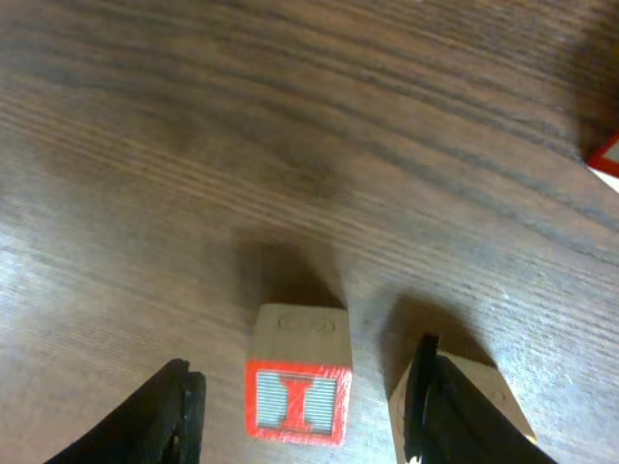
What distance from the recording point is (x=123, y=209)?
5.26 inches

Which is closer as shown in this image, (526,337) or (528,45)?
(528,45)

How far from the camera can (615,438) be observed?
0.517 feet

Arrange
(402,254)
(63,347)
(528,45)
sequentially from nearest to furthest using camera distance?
(528,45), (402,254), (63,347)

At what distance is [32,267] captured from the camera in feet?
0.471

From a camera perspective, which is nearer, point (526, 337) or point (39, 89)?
point (39, 89)

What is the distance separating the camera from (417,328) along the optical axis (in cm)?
14.5

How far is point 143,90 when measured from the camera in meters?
0.119

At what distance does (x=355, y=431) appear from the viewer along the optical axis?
163mm

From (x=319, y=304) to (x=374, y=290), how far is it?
19 millimetres

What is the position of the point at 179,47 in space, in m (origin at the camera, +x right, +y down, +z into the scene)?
(-0.036, -0.052, 0.115)

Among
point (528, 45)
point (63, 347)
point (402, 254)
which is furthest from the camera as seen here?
point (63, 347)

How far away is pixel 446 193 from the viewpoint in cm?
12.7

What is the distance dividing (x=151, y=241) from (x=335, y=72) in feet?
0.261

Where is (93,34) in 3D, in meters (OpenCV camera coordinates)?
(-0.061, -0.056, 0.114)

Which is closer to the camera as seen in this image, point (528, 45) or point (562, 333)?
point (528, 45)

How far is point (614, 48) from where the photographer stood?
0.111 m

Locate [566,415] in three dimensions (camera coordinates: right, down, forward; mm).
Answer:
(92, 66, 155)

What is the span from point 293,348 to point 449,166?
0.228 feet

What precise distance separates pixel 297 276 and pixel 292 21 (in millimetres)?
77

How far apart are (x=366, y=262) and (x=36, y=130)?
11.2 cm

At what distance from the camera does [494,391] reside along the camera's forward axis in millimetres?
135

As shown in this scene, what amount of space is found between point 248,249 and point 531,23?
101mm
